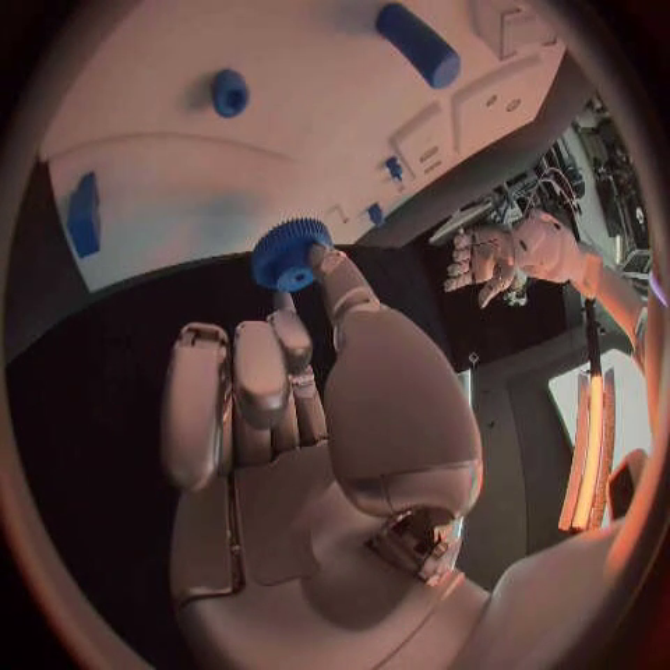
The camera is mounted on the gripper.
Q: What's the depth of the spot at pixel <348, 237> in this frame?
1) 18 centimetres
2) 6 centimetres
3) 32 centimetres
4) 10 centimetres
A: 3
Q: Report the depth value at the spot at pixel <440, 310>.
1) 233 centimetres
2) 827 centimetres
3) 439 centimetres
4) 124 centimetres
A: 1
Q: Distance between the spot at pixel <272, 168> and the spot at pixel <440, 310> please
1) 273 centimetres
2) 465 centimetres
A: 1
Q: What is the distance between the camera and the spot at pixel <489, 293>?
1) 23 centimetres
2) 35 centimetres
A: 1
Q: The spot at pixel <268, 224> vs the spot at pixel <201, 229>: is the first one nearer the camera?
1) Yes
2) No
A: 2
Q: i need the depth for the spot at pixel <272, 168>
1) 11 centimetres
2) 6 centimetres
A: 1
Q: How far back from the lens is the spot at pixel <377, 176>?
1) 30 centimetres
2) 18 centimetres
A: 2
